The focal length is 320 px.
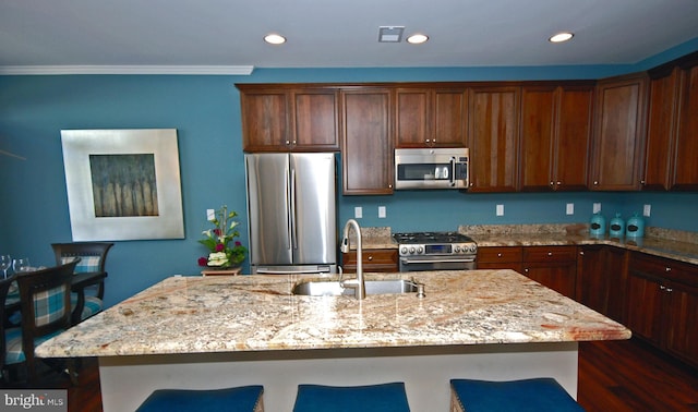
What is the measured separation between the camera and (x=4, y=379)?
230cm

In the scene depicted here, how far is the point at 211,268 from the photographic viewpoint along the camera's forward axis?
318 centimetres

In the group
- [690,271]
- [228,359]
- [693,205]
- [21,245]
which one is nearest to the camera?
[228,359]

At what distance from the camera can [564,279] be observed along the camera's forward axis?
121 inches

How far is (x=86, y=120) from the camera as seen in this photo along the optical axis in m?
3.37

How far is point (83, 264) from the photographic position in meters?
2.91

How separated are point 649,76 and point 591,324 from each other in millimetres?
2896

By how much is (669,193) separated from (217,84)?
463cm

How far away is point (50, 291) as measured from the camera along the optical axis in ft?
6.68

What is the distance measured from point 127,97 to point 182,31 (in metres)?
1.38

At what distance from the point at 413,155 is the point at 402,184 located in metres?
0.31

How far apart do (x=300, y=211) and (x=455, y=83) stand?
6.51 ft

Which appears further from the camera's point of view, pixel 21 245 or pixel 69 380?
pixel 21 245

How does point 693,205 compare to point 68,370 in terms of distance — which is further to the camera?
point 693,205

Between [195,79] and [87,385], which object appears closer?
[87,385]

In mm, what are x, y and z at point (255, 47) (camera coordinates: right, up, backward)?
(-834, 1419, -2830)

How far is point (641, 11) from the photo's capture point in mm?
2271

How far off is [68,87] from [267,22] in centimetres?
253

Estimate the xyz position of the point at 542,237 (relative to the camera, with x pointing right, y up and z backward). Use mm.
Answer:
(2040, -327, -3334)

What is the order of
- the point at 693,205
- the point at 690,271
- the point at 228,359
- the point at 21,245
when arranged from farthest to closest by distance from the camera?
the point at 21,245
the point at 693,205
the point at 690,271
the point at 228,359

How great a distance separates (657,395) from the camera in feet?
7.06

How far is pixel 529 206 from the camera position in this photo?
359 centimetres

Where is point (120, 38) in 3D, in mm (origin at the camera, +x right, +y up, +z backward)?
(-1891, 1386, -2619)
